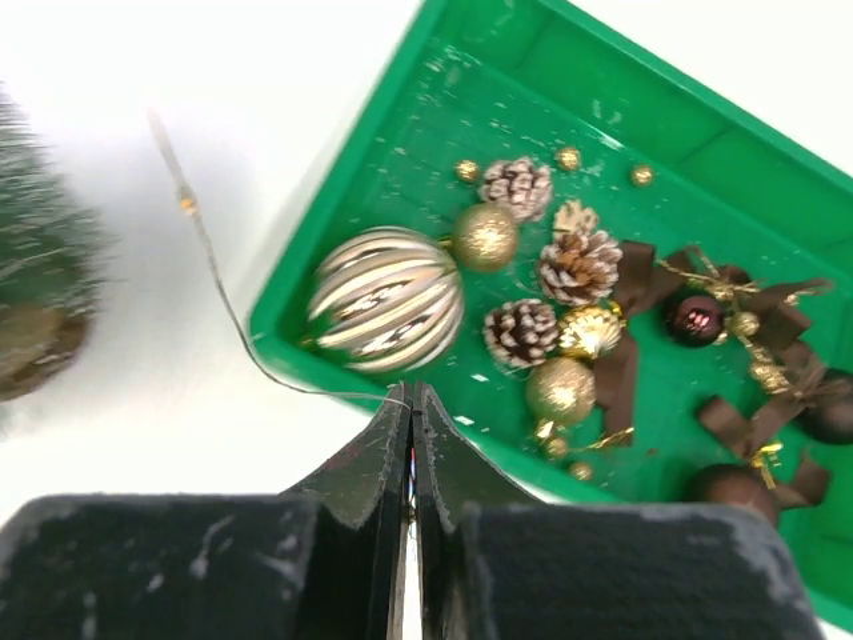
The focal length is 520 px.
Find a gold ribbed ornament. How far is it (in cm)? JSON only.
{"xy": [387, 307], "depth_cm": 22.1}
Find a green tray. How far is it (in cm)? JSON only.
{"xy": [489, 80], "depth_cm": 33.1}
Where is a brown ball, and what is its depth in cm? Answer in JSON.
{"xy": [733, 486], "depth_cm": 28.7}
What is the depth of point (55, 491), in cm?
24.4
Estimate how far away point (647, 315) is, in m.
0.327
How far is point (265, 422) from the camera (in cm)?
27.1
